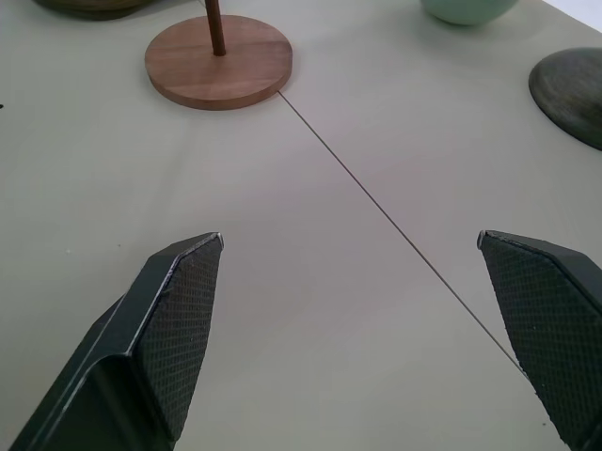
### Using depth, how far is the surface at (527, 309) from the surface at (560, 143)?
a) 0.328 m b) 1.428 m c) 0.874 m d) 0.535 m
a

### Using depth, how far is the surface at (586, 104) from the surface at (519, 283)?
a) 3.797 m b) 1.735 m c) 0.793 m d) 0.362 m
d

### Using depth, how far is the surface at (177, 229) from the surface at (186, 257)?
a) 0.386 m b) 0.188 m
b

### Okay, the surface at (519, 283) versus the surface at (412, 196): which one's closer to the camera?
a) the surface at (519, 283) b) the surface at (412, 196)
a

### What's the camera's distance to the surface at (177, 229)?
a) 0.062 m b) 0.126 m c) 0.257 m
c

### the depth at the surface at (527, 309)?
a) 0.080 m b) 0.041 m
a

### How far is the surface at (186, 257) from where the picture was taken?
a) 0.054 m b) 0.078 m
b

